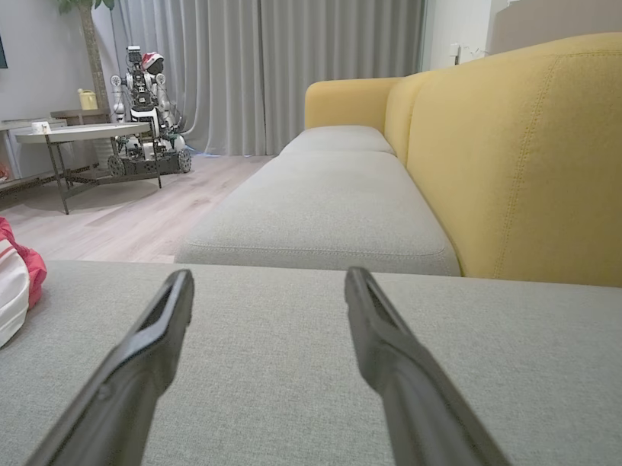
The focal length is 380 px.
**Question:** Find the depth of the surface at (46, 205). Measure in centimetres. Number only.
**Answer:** 224

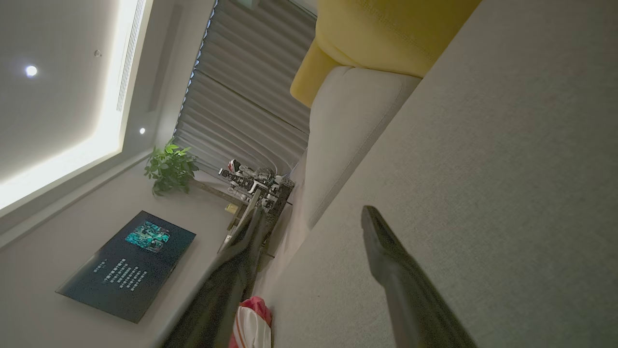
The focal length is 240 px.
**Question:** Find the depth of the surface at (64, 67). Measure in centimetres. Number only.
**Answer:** 215

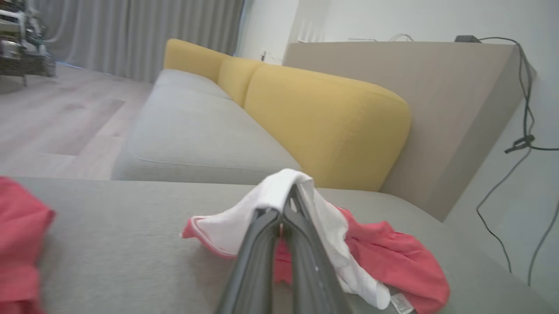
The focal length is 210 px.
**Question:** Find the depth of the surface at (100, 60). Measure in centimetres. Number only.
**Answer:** 281

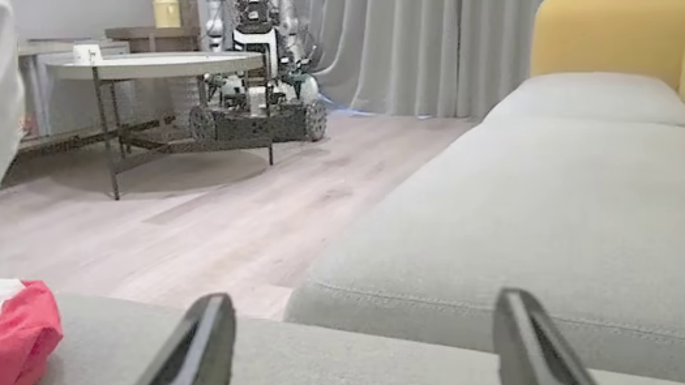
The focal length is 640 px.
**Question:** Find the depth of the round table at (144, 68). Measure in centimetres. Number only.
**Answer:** 224

